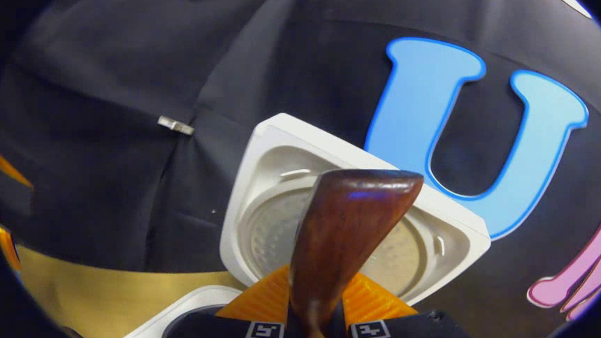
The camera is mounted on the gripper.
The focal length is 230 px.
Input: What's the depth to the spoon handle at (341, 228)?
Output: Maybe 0.067 m.
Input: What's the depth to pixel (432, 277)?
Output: Maybe 0.158 m.
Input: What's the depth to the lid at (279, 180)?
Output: Maybe 0.201 m.
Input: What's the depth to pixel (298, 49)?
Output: Maybe 0.439 m.
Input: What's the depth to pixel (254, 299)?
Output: Maybe 0.091 m.
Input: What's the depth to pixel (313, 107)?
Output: Maybe 0.424 m.
